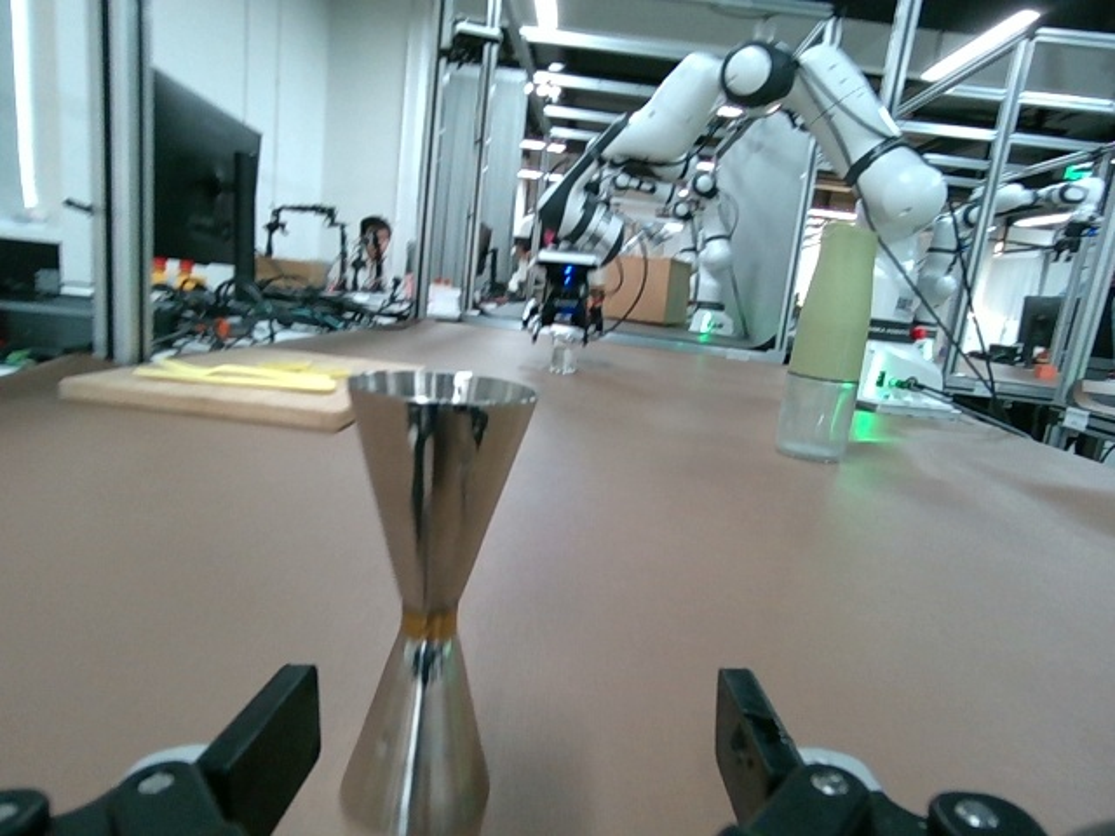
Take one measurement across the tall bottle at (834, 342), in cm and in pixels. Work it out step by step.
Actual size: about 6.6 cm
Edges: (797, 335), (865, 349)
Size in pixels = sqrt((865 - 797)^2 + (349 - 335)^2) = 69 px
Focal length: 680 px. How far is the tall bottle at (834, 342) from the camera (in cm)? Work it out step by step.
Depth = focal length * actual size / size in pixels = 680 * 6.6 / 69 = 65.0 cm
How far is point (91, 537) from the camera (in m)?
0.318
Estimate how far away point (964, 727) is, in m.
0.249
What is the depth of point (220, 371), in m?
0.640
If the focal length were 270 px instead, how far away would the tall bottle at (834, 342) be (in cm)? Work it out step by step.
Depth = focal length * actual size / size in pixels = 270 * 6.6 / 69 = 25.8 cm
